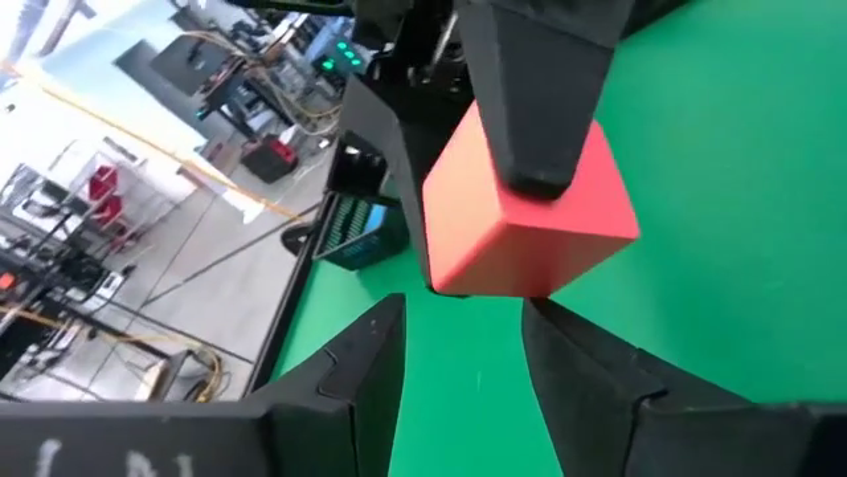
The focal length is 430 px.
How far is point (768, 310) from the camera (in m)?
0.23
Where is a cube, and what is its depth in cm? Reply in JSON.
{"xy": [530, 219], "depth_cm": 6.9}
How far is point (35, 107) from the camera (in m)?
4.35
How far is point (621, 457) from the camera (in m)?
0.06
